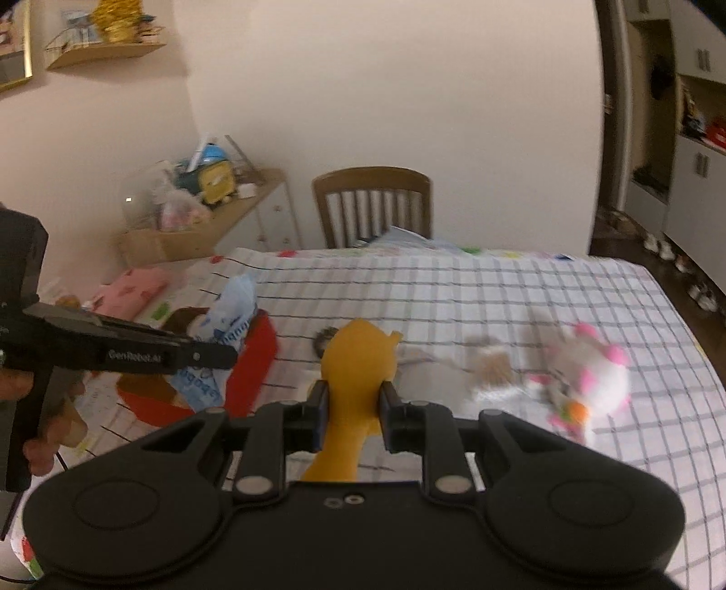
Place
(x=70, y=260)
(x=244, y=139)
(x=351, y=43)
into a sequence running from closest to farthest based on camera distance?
(x=70, y=260) → (x=351, y=43) → (x=244, y=139)

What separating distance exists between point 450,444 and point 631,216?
3268mm

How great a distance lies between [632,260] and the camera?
1.802 m

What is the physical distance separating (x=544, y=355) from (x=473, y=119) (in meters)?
0.992

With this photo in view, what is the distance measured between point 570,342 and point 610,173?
120.54 inches

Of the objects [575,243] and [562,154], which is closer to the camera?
[562,154]

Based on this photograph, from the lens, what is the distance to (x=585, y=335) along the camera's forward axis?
31.9 cm

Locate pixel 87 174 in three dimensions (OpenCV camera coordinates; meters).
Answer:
(-0.770, -0.390, 0.679)

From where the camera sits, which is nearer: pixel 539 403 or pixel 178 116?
pixel 539 403

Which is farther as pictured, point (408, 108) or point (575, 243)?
point (575, 243)

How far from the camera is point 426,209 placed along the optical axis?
3.619 feet

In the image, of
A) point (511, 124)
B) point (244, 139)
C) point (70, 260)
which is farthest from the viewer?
point (244, 139)

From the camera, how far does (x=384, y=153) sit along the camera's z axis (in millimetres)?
1169

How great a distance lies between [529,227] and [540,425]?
1149 millimetres

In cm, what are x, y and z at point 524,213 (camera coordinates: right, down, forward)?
(67.7, -39.2, 120.4)

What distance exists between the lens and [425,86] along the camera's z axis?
98.5 centimetres

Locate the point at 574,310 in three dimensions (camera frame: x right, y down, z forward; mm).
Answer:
(345, 0, 456)

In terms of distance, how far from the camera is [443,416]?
0.295ft

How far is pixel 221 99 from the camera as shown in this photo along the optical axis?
3.575 ft

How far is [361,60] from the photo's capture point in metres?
0.956

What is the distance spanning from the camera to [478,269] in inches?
22.72

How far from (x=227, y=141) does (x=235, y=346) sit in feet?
4.123

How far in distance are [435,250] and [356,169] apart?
0.647 meters
